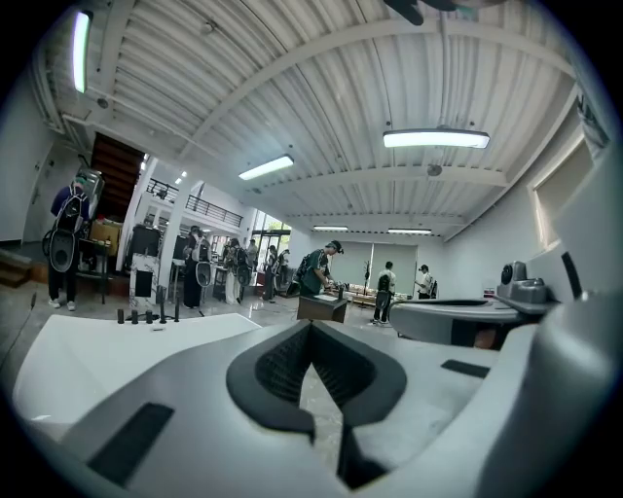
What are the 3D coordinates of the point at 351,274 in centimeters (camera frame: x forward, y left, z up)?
(423.0, -126.2, -77.8)

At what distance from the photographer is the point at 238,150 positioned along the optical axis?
6.644 ft

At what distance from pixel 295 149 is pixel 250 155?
2.653 feet

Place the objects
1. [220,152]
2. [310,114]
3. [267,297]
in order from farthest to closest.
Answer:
[267,297] > [220,152] > [310,114]

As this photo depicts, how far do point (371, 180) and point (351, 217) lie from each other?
185.2 cm

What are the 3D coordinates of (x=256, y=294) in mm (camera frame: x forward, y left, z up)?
(4066, 1544, -1338)

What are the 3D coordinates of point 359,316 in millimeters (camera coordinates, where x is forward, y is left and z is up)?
(3512, -1307, -1771)

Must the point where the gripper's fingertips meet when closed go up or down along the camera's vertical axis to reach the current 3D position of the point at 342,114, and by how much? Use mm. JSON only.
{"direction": "up", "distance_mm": 1580}

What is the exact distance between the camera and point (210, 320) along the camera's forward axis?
96.5cm

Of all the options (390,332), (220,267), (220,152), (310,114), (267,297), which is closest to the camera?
(310,114)

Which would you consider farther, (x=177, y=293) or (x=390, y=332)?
(x=390, y=332)

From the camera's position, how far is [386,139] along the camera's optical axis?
1196 millimetres

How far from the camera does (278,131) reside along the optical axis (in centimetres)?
165.5

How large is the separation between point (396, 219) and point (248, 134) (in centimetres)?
366.8

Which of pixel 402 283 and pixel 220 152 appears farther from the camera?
pixel 402 283

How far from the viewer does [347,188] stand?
2804 millimetres

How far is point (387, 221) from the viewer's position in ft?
11.614

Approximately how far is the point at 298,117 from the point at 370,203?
2.448m

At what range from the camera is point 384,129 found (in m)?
1.363

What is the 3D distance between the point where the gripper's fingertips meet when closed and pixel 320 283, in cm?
208.4

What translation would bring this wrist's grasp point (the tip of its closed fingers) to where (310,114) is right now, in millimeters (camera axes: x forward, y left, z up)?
(1250, -1, 1623)

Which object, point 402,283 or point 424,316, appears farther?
point 402,283

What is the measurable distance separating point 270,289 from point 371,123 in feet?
13.508

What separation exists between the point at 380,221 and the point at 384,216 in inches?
7.22

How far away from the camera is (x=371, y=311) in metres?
4.128

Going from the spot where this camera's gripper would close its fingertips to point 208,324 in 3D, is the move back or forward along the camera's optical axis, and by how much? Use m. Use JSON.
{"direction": "forward", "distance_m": 0.791}

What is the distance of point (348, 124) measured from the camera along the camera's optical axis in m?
1.425
